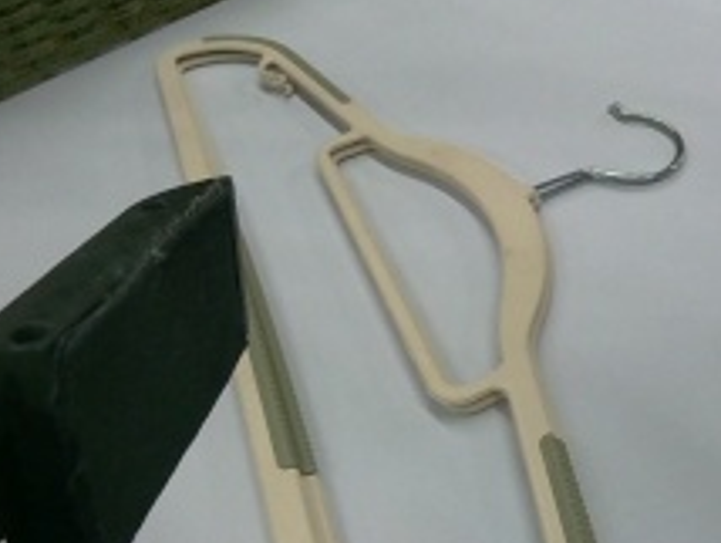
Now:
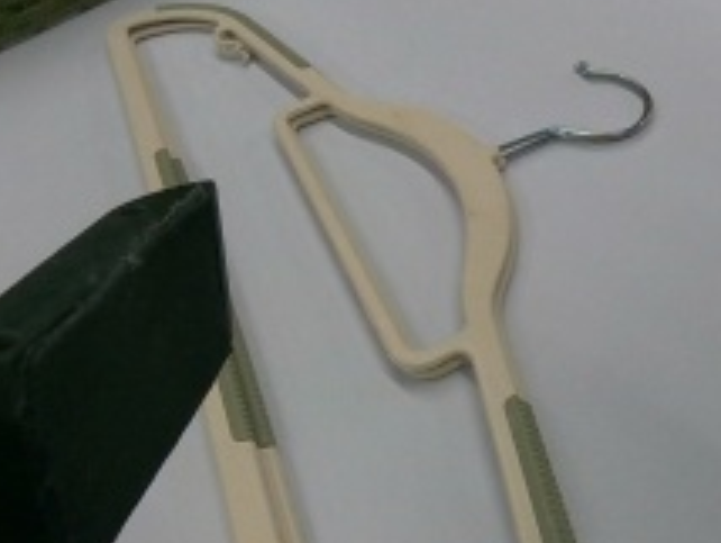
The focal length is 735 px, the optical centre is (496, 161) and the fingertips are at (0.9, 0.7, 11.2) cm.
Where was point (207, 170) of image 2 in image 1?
[249, 198]
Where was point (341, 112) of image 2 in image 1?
[380, 147]
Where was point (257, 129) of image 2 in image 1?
[300, 162]
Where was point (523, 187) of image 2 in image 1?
[558, 226]
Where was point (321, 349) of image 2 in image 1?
[362, 380]
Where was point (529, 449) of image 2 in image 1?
[563, 487]
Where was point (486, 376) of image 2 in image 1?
[522, 413]
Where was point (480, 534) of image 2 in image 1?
out of view
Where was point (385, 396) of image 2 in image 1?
[424, 429]
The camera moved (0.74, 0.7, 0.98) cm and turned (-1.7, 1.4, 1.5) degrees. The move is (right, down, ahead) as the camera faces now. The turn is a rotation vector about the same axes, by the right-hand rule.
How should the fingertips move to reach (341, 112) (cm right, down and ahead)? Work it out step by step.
Same point in image 1: (380, 147)
Lens distortion: small
Corrected for the turn = (380, 147) rotated by (1.7, -1.4, -1.5) degrees = (361, 128)
Parallax in x = 361 - 341 = 20 px
Pixels from centre = 361 - 496 = -135 px
Depth = (focal length × move right - pixels from centre × move ahead) / parallax = (735 × 0.74 - (-135) × 0.98) / 20 = (543.9 - (-132.3)) / 20 = 676.2 / 20 = 33.8 cm
Right of the camera = (x - centre x) × depth / focal length = (341 - 496) × 33.8 / 735 = -7.1 cm
Down from the camera = (y - centre y) × depth / focal length = (112 - 161) × 33.8 / 735 = -2.3 cm
From the fingertips = (right, down, depth) - fingertips = (-7.1, -2.3, 33.8) - (0.9, 0.7, 11.2) = (-8.0, -3.0, 22.6) cm
Between the fingers? no
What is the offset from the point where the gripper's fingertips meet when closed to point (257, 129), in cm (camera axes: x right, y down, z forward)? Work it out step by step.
Same point in image 1: (300, 162)
Lens distortion: small
Corrected for the turn = (300, 162) rotated by (1.7, -1.4, -1.5) degrees = (280, 146)
Parallax in x = 280 - 257 = 23 px
Pixels from centre = 280 - 496 = -216 px
Depth = (focal length × move right - pixels from centre × move ahead) / parallax = (735 × 0.74 - (-216) × 0.98) / 23 = (543.9 - (-211.68)) / 23 = 755.58 / 23 = 32.9 cm
Right of the camera = (x - centre x) × depth / focal length = (257 - 496) × 32.9 / 735 = -10.7 cm
Down from the camera = (y - centre y) × depth / focal length = (129 - 161) × 32.9 / 735 = -1.4 cm
From the fingertips = (right, down, depth) - fingertips = (-10.7, -1.4, 32.9) - (0.9, 0.7, 11.2) = (-11.6, -2.1, 21.7) cm
Between the fingers? no
